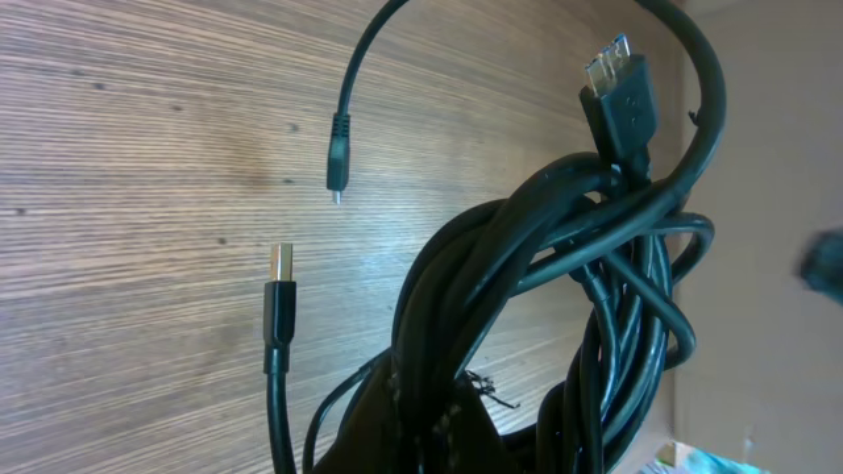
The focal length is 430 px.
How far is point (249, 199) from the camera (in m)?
0.264
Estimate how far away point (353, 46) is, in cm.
30.8
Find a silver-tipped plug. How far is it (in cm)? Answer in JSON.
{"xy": [610, 59], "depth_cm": 9.3}
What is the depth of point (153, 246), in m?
0.231
